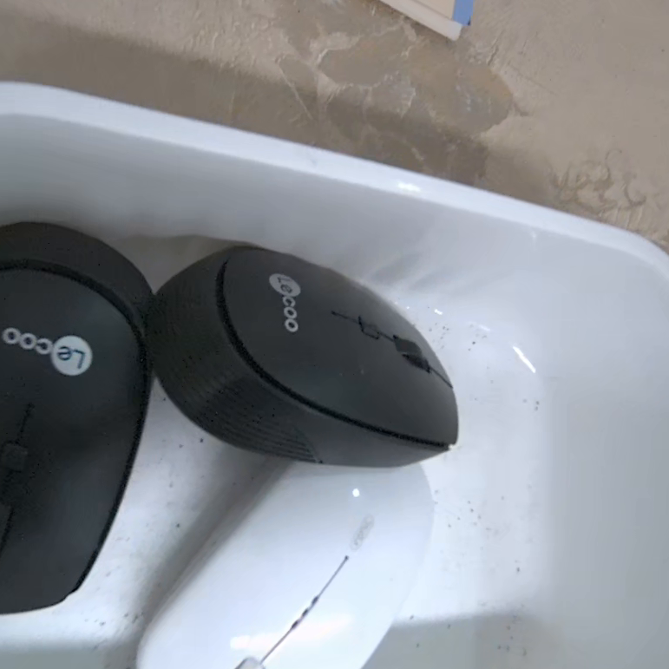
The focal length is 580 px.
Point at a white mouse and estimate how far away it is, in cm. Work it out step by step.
Pixel: (265, 632)
Edge pixels: (212, 537), (369, 655)
Apparent size = √((369 − 212)² + (655 − 537)²) = 196 px
Actual size ≈ 5.5 cm
Depth = focal length × actual size / apparent size = 580 × 5.5 / 196 = 16.3 cm
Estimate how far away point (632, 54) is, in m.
0.24
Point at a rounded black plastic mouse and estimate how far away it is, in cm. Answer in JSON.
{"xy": [288, 357], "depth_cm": 14.8}
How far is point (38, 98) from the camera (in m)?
0.11
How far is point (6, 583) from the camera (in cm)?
14.0
